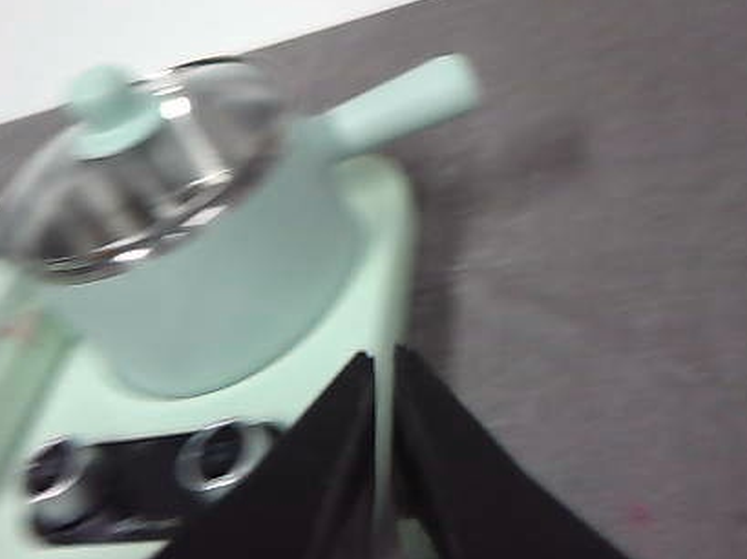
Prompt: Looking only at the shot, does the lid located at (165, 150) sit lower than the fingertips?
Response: no

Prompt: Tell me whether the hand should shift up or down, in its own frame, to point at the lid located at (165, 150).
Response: down

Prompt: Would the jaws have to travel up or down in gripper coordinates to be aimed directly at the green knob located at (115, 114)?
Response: down

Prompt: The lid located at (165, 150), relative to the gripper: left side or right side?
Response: left

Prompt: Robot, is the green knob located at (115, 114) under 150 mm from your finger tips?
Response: no

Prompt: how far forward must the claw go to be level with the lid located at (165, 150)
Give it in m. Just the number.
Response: 0.270

